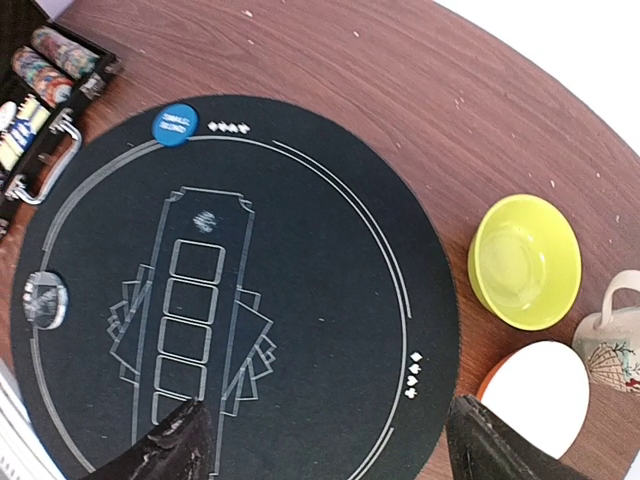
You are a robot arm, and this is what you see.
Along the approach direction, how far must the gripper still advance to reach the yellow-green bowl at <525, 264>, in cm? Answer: The yellow-green bowl at <525, 264> is 18.7 centimeters ahead.
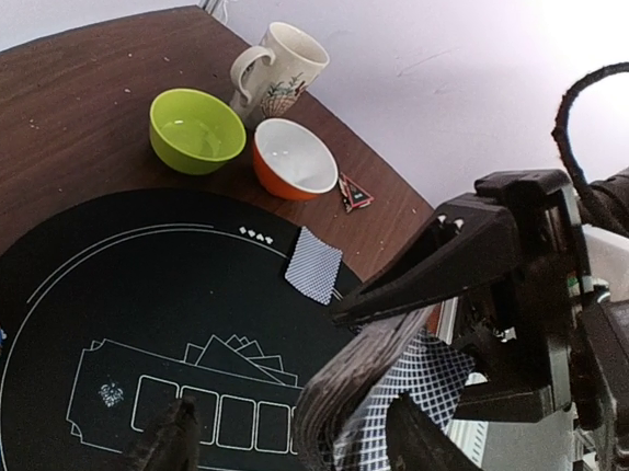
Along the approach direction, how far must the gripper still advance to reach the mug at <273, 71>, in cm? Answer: The mug at <273, 71> is 40.9 centimeters ahead.
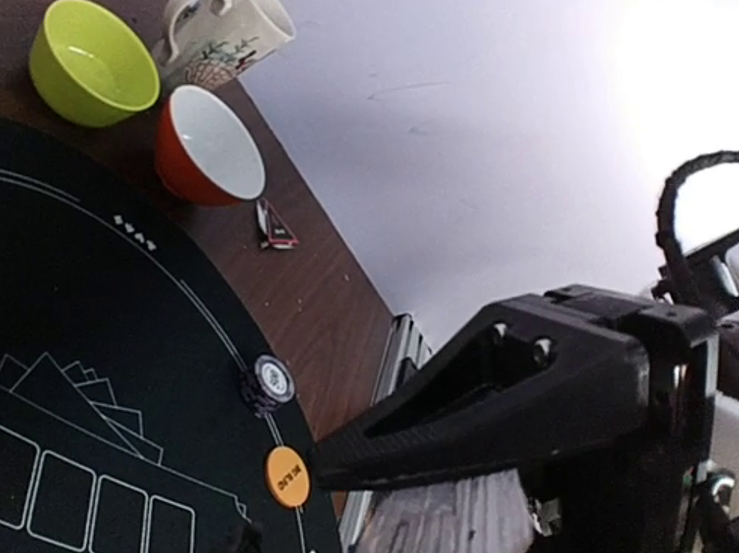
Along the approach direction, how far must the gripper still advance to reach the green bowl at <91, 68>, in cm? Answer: The green bowl at <91, 68> is 32.2 centimeters ahead.
